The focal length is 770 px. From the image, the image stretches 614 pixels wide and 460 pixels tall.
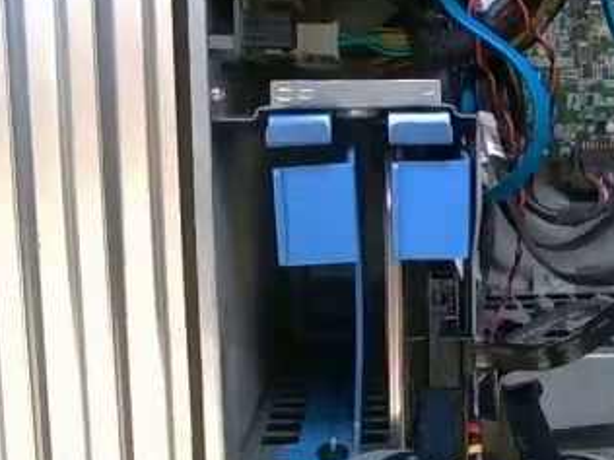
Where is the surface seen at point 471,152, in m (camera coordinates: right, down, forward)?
(0.044, -0.021, 0.201)

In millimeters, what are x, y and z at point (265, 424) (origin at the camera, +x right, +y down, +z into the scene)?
(-14, 67, 276)

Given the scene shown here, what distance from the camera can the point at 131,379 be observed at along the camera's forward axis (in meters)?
0.376

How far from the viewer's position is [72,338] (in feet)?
1.229

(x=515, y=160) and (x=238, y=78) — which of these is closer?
(x=238, y=78)

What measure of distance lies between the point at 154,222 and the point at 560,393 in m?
0.196

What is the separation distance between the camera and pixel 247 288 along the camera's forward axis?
0.252m

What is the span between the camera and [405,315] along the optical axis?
212 millimetres

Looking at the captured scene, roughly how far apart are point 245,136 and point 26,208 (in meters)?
0.193

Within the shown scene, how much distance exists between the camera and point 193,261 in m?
0.197

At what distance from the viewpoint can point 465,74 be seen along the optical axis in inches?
11.14

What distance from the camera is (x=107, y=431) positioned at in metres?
0.380

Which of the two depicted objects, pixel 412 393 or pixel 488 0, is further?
pixel 488 0

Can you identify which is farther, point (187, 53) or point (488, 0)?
point (488, 0)

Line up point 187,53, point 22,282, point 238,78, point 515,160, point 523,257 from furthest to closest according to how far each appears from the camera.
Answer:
1. point 22,282
2. point 523,257
3. point 515,160
4. point 238,78
5. point 187,53

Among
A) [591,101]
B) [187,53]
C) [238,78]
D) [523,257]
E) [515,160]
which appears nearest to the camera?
[187,53]

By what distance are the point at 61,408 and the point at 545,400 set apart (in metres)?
0.228

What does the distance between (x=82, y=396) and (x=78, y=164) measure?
4.27 inches

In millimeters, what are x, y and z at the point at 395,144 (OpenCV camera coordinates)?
(23, -22, 197)

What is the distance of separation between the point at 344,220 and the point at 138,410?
0.702 ft

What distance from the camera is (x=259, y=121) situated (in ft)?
0.664

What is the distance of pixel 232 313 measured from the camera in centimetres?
23.0

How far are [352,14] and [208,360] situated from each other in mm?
181
